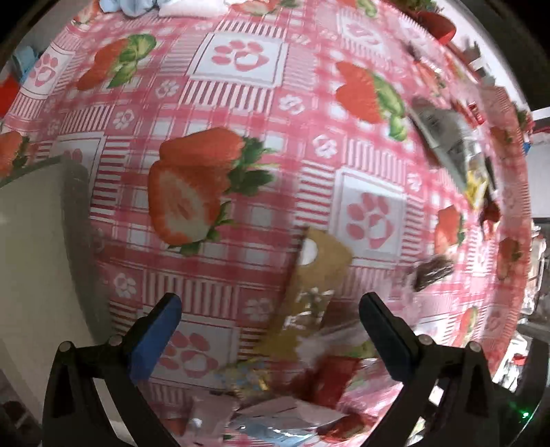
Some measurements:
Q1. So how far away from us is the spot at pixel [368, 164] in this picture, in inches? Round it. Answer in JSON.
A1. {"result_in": 4}

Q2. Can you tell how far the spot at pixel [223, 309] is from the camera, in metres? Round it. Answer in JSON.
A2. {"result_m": 0.10}

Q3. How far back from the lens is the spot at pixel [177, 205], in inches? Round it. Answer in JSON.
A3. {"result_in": 4}

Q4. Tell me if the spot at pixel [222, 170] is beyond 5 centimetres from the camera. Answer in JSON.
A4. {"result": true}

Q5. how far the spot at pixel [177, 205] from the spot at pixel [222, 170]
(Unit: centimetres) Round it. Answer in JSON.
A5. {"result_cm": 3}

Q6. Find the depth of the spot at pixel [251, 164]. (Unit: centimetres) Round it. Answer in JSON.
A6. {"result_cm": 10}

